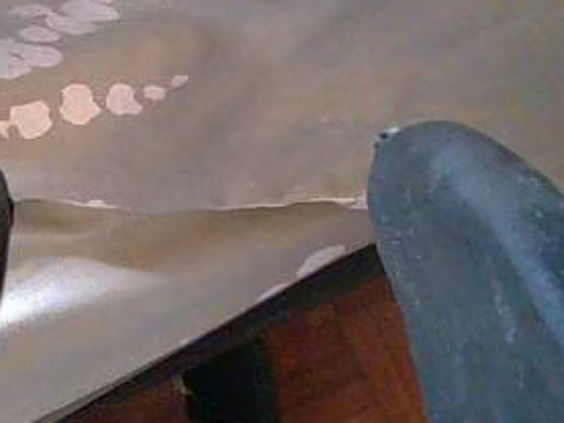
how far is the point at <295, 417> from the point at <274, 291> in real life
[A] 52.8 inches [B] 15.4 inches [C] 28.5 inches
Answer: B
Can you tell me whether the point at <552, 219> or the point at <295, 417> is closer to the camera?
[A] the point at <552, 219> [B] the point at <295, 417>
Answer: A
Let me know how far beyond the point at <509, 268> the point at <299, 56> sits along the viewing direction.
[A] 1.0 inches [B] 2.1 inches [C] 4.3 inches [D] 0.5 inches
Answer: C
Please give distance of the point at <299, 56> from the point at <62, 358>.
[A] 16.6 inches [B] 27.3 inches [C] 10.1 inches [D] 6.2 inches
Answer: D
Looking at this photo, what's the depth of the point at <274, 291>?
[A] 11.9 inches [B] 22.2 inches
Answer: A
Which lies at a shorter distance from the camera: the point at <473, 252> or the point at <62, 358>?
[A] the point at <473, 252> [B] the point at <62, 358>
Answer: A
